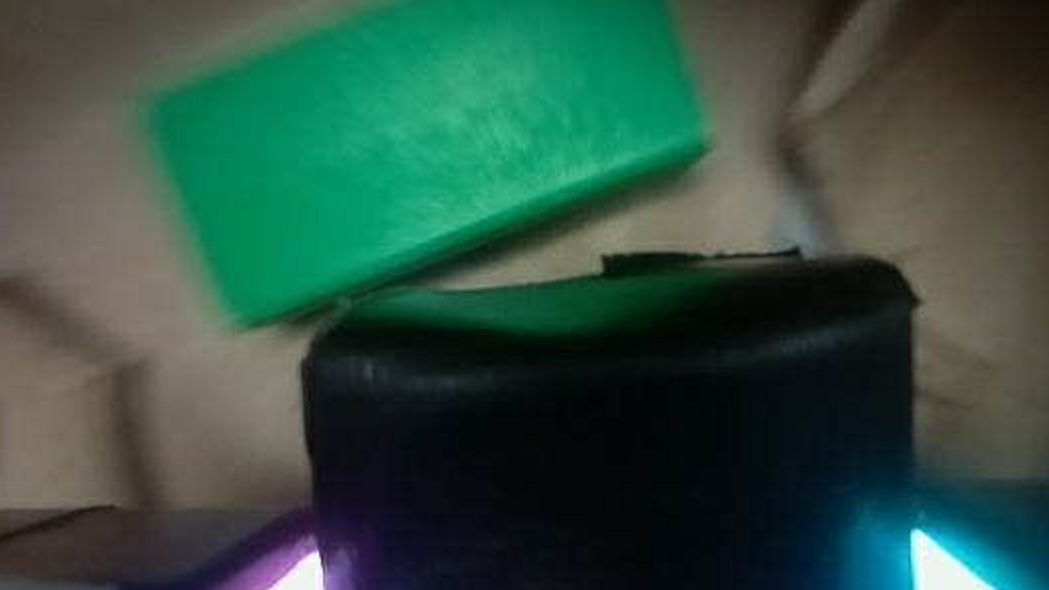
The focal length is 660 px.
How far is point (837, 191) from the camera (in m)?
0.089
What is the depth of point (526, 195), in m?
0.074
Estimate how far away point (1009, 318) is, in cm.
9.1
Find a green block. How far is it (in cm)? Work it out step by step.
Location: (484, 103)
Endpoints: (184, 217), (673, 24)
Span in pixels = sqrt((673 - 184)^2 + (217 - 24)^2) = 526 px
Actual span ≈ 5.9 cm
Distance = focal length * actual span / span in pixels = 660 * 5.9 / 526 = 7.4 cm
